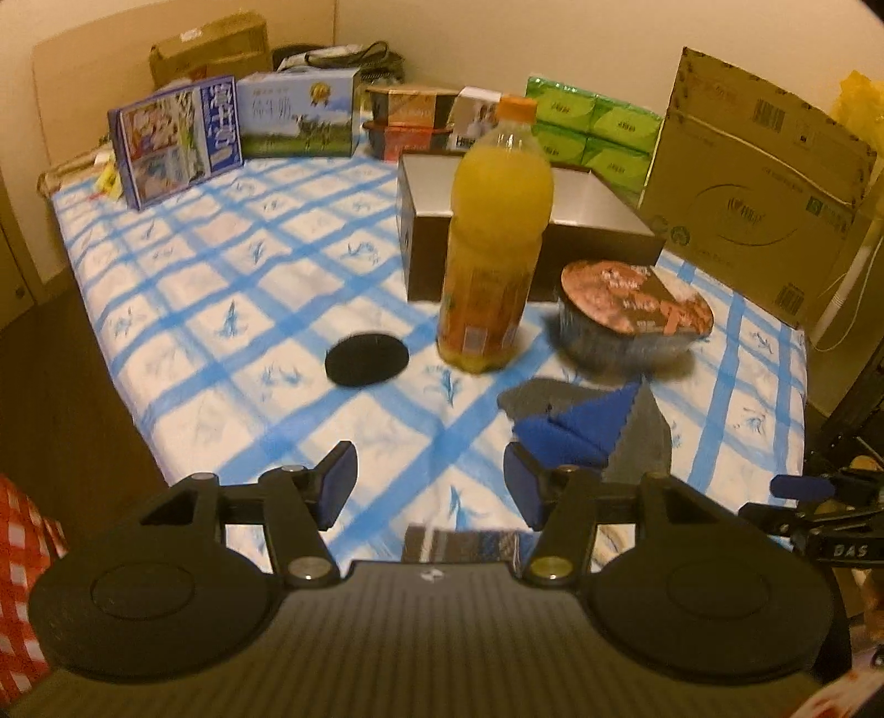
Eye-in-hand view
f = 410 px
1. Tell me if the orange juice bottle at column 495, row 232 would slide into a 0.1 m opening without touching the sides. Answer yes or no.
Yes
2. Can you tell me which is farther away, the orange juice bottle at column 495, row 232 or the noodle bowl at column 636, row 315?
noodle bowl
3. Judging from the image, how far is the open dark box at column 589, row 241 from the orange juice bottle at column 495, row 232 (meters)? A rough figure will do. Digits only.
0.20
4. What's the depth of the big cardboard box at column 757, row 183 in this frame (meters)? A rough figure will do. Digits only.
0.50
